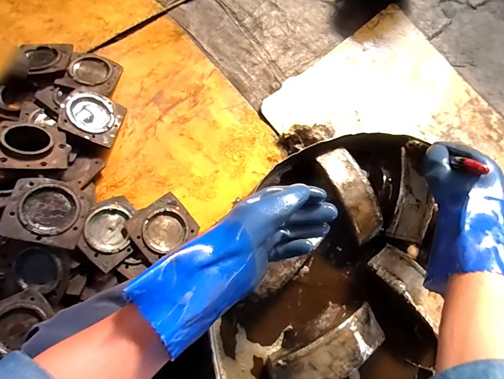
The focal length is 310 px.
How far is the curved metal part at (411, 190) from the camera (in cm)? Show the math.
Endpoints: (408, 149), (391, 237)
Physical size: about 15.3 cm
Apparent size = sqrt((408 - 391)^2 + (237 - 149)^2) = 90 px
Depth = focal length * physical size / apparent size = 310 * 15.3 / 90 = 52.7 cm
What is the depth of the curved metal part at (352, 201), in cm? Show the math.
Endpoints: (332, 150), (376, 235)
Physical size: about 16.2 cm
Apparent size = sqrt((376 - 332)^2 + (235 - 150)^2) = 96 px
Depth = focal length * physical size / apparent size = 310 * 16.2 / 96 = 52.3 cm
